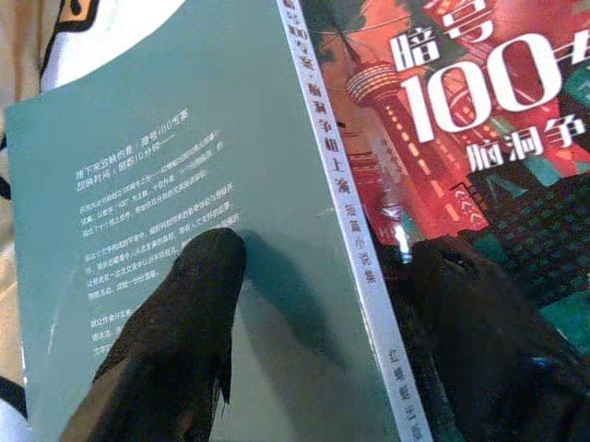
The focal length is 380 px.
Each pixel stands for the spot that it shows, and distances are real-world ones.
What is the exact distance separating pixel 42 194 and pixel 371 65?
131 mm

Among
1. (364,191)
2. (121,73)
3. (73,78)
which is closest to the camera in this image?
(364,191)

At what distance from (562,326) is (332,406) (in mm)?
58

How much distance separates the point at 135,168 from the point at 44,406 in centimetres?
8.8

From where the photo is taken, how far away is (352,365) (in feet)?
0.274

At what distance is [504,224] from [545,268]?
0.014 m

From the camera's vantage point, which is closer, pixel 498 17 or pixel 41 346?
pixel 498 17

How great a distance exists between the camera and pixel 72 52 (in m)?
0.173

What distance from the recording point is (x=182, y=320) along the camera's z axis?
6.5 centimetres

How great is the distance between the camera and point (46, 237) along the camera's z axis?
14.1cm

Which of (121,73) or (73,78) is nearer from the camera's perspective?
(121,73)

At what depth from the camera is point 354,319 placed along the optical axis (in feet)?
0.273

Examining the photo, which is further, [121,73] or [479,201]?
[121,73]

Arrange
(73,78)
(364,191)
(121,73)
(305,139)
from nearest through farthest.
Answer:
(305,139), (364,191), (121,73), (73,78)

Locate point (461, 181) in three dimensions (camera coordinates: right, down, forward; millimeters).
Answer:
(46, -11, 105)

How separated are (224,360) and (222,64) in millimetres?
85

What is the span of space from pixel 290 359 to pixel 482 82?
0.093m

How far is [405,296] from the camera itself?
0.105 meters

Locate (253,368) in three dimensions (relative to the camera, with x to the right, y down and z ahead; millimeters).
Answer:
(-12, 40, 101)

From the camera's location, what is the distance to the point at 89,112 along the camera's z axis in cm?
14.5

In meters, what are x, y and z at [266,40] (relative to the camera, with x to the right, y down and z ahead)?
(-0.008, -0.050, 0.103)

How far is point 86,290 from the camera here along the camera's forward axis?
0.132m

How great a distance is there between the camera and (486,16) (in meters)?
0.108
